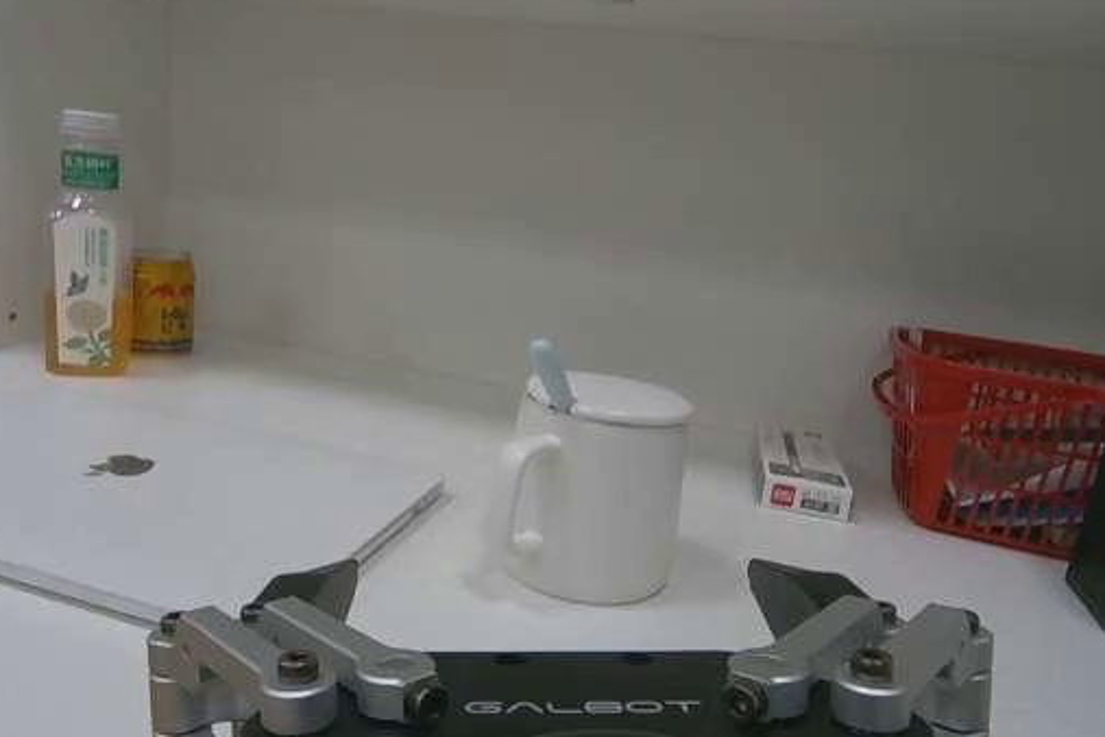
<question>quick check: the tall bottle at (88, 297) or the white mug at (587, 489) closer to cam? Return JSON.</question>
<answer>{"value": "white mug"}</answer>
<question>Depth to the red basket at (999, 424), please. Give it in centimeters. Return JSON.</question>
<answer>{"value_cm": 52.7}</answer>
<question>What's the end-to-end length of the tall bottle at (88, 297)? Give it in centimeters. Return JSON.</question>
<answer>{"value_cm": 20.0}</answer>
